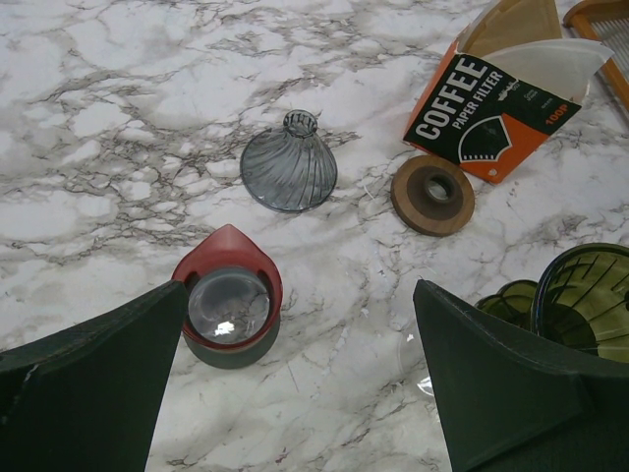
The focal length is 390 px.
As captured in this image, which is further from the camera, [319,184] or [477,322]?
[319,184]

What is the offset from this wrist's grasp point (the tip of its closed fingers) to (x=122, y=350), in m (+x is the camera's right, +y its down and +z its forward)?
(-0.045, 0.010, -0.048)

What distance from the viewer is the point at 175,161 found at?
0.414m

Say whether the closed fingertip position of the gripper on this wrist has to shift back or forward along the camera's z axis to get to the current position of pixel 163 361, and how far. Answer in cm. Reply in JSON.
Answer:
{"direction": "back", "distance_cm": 2.2}

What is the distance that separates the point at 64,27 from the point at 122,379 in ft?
1.681

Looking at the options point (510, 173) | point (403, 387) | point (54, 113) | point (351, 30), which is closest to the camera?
point (403, 387)

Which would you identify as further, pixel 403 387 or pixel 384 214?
pixel 384 214

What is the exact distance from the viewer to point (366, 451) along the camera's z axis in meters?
0.351

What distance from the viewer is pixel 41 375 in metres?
0.071

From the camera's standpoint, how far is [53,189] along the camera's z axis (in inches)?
14.99

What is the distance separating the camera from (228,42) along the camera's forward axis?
1.579 ft

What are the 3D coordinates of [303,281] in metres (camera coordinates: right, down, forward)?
(-0.015, 0.042, 0.395)

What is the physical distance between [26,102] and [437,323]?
1.582ft

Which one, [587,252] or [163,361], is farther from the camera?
[587,252]

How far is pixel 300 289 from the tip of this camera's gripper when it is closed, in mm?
244

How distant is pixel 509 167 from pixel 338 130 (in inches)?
8.08

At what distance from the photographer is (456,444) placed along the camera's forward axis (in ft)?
0.353

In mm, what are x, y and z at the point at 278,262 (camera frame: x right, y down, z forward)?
(-40, 22, 397)

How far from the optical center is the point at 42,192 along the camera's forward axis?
37.8cm

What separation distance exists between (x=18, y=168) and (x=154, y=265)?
0.171 meters

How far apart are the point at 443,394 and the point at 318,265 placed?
28.9 cm

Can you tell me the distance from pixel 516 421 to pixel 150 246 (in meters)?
0.367

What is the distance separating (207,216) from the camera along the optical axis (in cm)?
40.0

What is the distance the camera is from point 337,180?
0.442 meters

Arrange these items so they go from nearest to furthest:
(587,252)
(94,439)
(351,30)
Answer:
(94,439) < (587,252) < (351,30)

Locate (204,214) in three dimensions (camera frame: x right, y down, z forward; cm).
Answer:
(-11.7, -2.7, 40.0)

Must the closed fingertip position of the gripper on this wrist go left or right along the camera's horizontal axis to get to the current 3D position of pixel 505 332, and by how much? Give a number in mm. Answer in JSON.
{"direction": "right", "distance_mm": 52}
